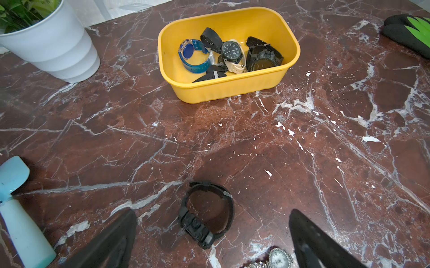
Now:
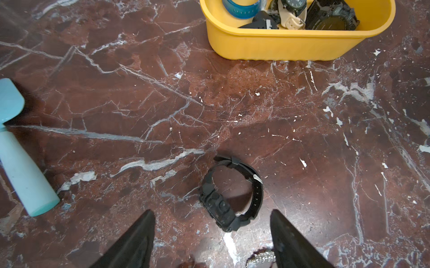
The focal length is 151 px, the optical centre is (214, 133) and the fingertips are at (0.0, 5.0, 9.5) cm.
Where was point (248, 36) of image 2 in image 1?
[200, 87]
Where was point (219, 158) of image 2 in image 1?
[192, 183]
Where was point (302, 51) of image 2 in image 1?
[246, 86]
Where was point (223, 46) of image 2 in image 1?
[185, 96]
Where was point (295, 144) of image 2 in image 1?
[258, 158]
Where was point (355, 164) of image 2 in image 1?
[313, 164]
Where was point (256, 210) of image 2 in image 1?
[229, 223]
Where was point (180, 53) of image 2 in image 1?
[155, 107]
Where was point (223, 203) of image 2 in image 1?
[194, 220]
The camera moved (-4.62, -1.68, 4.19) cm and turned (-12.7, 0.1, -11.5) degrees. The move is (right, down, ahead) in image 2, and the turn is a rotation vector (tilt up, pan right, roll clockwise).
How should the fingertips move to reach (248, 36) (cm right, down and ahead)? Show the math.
In image 1: (200, 87)
Lens distortion: small
Without the rotation = (200, 87) rotated by (12.7, -0.1, 11.5) degrees = (212, 45)
Disparity in x = 212 - 248 = -36 px
Pixels from centre = 212 - 214 = -2 px
Depth = (focal length × move right - pixels from centre × move ahead) / disparity = (151 × (-4.62) - (-2) × 4.19) / (-36) = (-697.62 - (-8.38)) / (-36) = -689.24 / (-36) = 19.1 cm
Right of the camera ≈ 4.3 cm
Down from the camera ≈ -11.4 cm
From the fingertips = (right, down, depth) - fingertips = (4.3, -11.4, 19.1) - (0.0, 5.0, 9.5) = (4.3, -16.4, 9.6) cm
Would closing now pinch that exact spot? no
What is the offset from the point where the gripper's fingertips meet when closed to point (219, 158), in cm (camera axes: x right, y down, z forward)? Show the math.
In image 1: (192, 183)
Lens distortion: small
Without the rotation = (192, 183) rotated by (12.7, -0.1, 11.5) degrees = (187, 143)
Disparity in x = 187 - 219 = -32 px
Pixels from centre = 187 - 214 = -27 px
Depth = (focal length × move right - pixels from centre × move ahead) / disparity = (151 × (-4.62) - (-27) × 4.19) / (-32) = (-697.62 - (-113.13)) / (-32) = -584.49 / (-32) = 18.3 cm
Right of the camera ≈ 0.6 cm
Down from the camera ≈ 2.8 cm
From the fingertips = (right, down, depth) - fingertips = (0.6, 2.8, 18.3) - (0.0, 5.0, 9.5) = (0.6, -2.2, 8.8) cm
Would closing now pinch that exact spot? no
